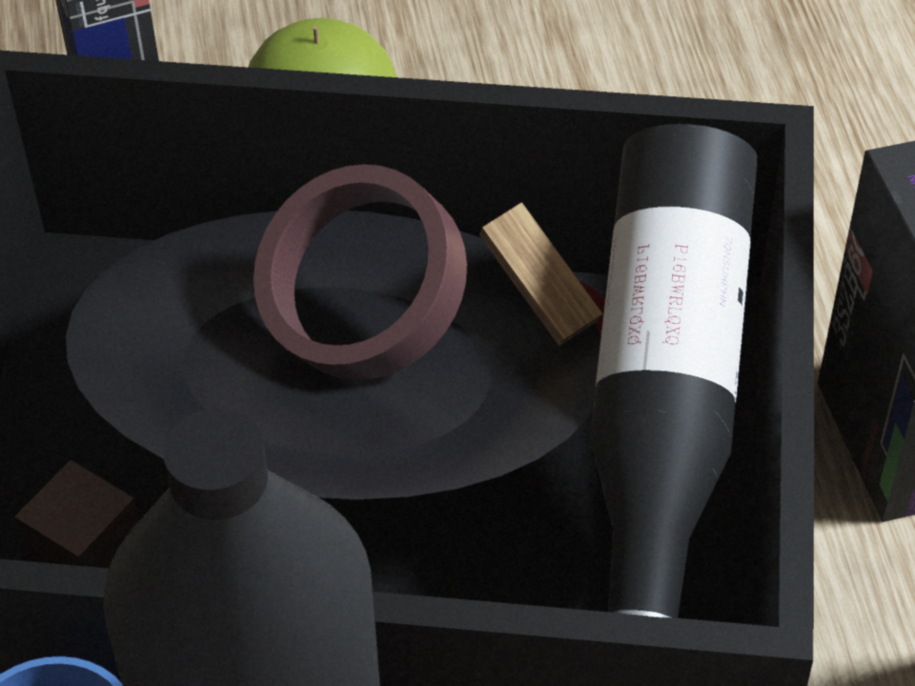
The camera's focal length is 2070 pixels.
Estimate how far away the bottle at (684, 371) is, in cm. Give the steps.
Physical size ≈ 5.9 cm
Endpoints: (599, 363), (737, 376)
Size in the image = √((737 − 599)² + (376 − 363)²) = 139 px
Distance = focal length × physical size / size in the image = 2070 × 5.9 / 139 = 87.9 cm
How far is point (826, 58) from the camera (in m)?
1.169
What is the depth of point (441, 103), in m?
0.983
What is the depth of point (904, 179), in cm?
88.3
